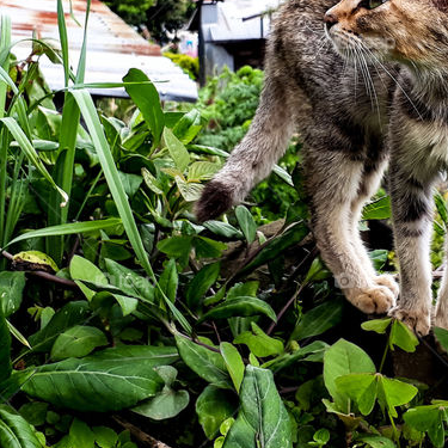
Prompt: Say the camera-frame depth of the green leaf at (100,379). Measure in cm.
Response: 82.4 cm.

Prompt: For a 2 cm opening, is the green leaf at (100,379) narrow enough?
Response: No.

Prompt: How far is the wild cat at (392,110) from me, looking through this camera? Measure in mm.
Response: 987 mm.

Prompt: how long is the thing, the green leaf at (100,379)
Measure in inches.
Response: 3.8 in.

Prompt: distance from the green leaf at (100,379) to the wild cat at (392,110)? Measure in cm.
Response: 30.4 cm.

